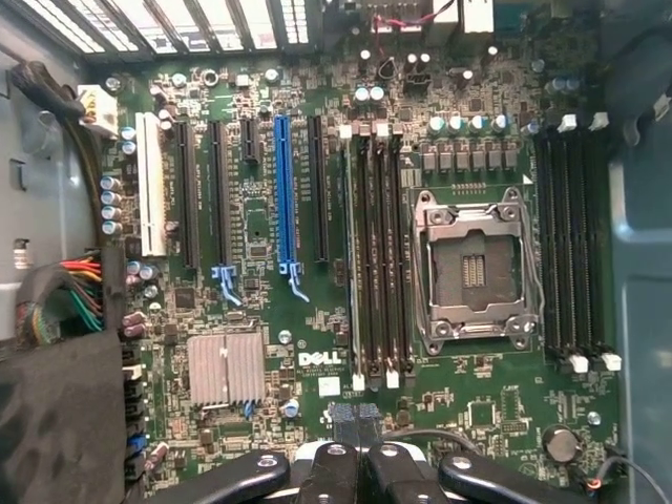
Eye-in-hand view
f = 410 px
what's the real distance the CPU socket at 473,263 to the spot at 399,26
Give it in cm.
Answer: Around 15.1 centimeters.
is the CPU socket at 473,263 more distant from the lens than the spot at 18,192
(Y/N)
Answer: Y.
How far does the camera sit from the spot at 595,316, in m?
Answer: Around 0.261 meters.
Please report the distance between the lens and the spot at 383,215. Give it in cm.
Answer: Around 26.0 centimeters.
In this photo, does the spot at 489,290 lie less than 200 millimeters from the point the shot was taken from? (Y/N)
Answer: N.
